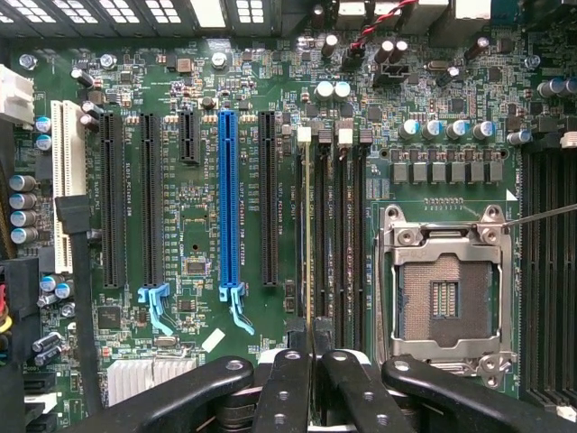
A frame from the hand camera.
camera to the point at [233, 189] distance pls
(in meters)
Depth: 0.185 m.
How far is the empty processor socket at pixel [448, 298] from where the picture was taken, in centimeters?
That's 19.4 cm.
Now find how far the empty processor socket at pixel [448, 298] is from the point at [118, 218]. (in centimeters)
Somewhere around 18.2 cm.
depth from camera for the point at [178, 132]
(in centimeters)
I'd say 19.0 cm.
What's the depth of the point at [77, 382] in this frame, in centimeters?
I'd estimate 19.2 cm.
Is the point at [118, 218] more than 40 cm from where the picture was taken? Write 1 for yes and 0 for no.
0
